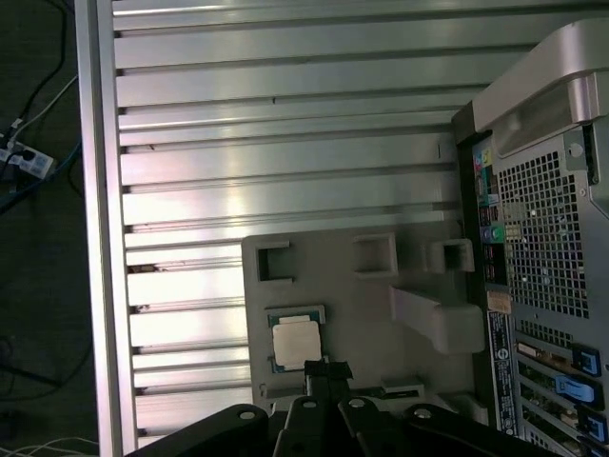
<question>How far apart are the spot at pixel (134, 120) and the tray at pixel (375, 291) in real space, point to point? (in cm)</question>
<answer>29.3 cm</answer>
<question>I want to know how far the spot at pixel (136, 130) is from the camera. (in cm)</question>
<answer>37.4 cm</answer>
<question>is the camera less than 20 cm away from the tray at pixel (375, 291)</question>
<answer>no</answer>
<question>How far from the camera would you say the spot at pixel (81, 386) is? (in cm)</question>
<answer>114.6 cm</answer>
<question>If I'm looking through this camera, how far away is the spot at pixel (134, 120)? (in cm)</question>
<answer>37.3 cm</answer>
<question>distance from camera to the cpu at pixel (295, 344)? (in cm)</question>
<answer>34.8 cm</answer>
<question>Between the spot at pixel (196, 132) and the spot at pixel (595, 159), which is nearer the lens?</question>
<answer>the spot at pixel (595, 159)</answer>
